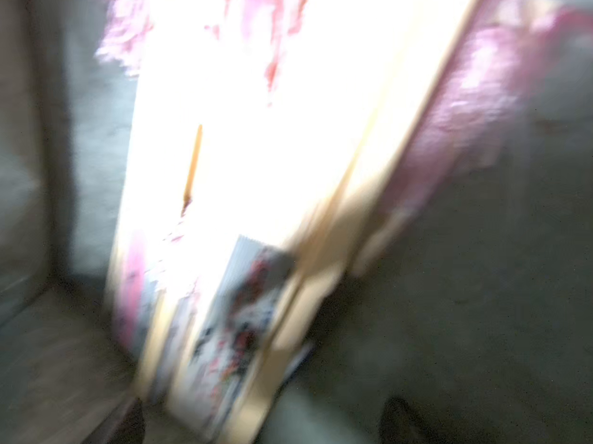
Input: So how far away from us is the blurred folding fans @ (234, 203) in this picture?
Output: 10.0 centimetres
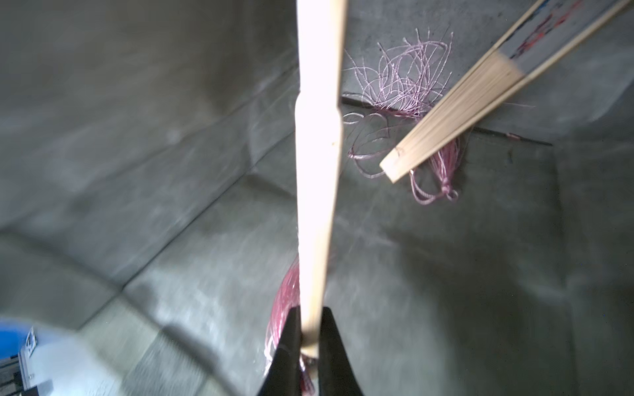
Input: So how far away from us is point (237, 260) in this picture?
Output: 16.8 centimetres
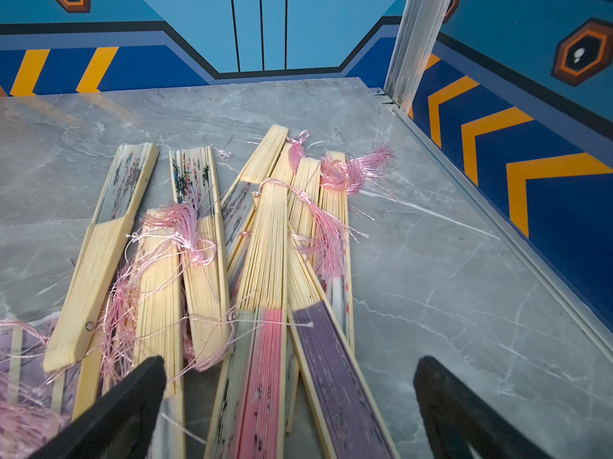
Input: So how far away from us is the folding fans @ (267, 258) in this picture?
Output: 16.9 centimetres
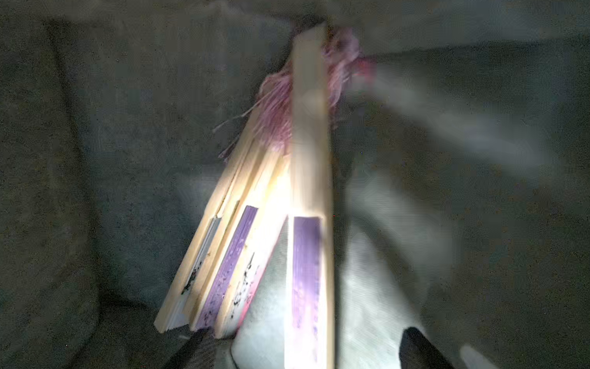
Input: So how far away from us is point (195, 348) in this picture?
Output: 8.1 centimetres
